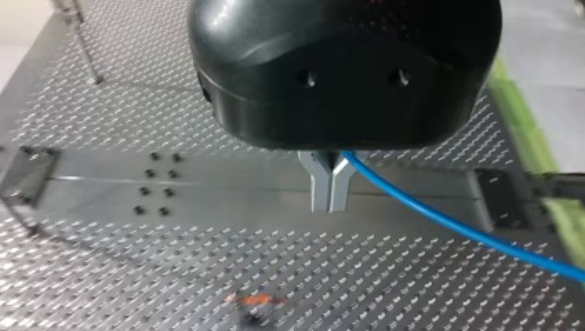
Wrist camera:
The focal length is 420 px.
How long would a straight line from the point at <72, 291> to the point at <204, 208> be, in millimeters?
approx. 171 mm
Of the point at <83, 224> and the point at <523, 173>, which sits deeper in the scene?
the point at <523, 173>
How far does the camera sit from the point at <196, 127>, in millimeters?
approx. 627 mm
